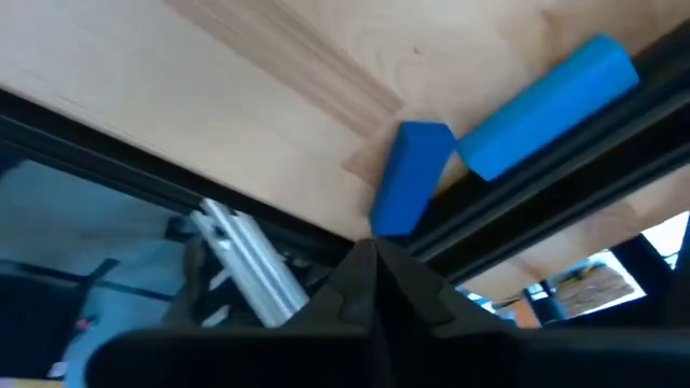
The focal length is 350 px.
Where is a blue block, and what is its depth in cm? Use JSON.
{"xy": [593, 79], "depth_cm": 14.8}
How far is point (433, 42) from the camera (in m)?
0.14
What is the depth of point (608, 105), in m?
0.16
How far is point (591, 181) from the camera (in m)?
0.20
